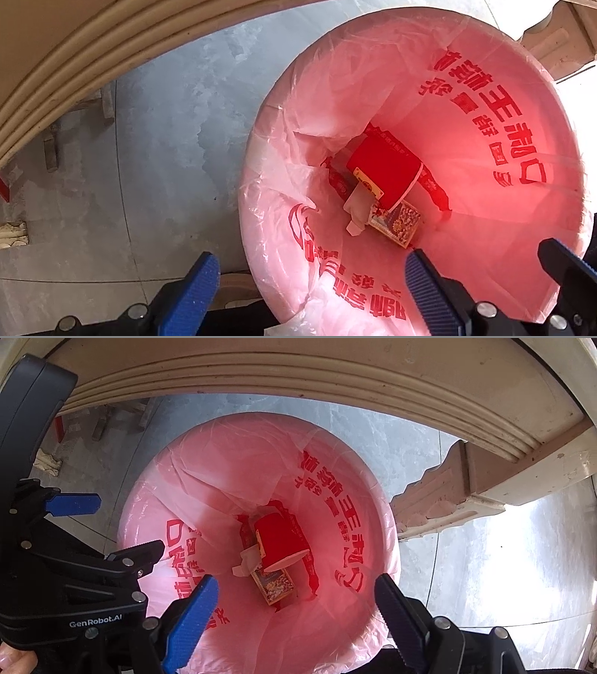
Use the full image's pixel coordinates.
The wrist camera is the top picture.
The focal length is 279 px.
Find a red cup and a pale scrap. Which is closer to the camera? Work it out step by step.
Red cup: pixel (384, 175), depth ~ 34.8 cm
Pale scrap: pixel (356, 208), depth ~ 39.2 cm
Comparison: 34.8 < 39.2
Closer to the camera: red cup
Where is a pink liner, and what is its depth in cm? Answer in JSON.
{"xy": [496, 254], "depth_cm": 22.7}
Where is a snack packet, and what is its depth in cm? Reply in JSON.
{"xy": [398, 221], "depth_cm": 38.5}
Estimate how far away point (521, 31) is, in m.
0.41
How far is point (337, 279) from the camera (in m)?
0.25
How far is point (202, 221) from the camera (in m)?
0.44
